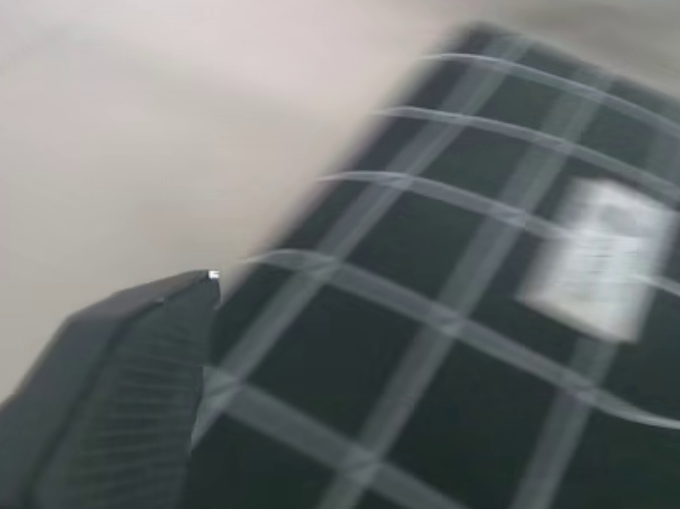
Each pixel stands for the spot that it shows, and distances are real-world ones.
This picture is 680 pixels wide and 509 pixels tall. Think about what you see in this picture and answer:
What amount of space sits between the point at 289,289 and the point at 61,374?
115 mm

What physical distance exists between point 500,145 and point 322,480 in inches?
5.26

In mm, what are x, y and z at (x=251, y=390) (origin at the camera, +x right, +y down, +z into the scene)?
(-20, 31, 159)

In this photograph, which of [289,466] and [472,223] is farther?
[472,223]

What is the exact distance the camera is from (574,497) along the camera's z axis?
0.463 feet

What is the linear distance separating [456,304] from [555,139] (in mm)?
89

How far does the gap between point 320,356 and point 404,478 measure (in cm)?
3.6

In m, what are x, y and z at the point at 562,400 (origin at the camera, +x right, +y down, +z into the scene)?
(0.052, 0.034, 0.157)

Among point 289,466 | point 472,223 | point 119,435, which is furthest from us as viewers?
point 472,223

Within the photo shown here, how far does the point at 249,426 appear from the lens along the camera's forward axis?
5.99 inches

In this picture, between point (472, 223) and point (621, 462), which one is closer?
point (621, 462)

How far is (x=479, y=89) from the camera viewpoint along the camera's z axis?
255 millimetres

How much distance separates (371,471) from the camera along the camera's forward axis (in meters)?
0.145

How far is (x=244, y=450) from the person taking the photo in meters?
0.148

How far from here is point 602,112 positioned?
0.816 feet

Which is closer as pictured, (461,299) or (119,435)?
(119,435)

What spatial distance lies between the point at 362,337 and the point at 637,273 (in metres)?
0.084

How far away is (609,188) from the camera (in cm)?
21.7

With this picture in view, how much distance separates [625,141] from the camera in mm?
237

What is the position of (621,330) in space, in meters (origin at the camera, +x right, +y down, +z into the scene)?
(0.074, 0.020, 0.174)

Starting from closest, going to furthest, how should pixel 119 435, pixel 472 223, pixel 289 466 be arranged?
pixel 119 435
pixel 289 466
pixel 472 223

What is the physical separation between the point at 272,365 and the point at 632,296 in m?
0.099

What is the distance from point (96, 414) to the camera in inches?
2.54
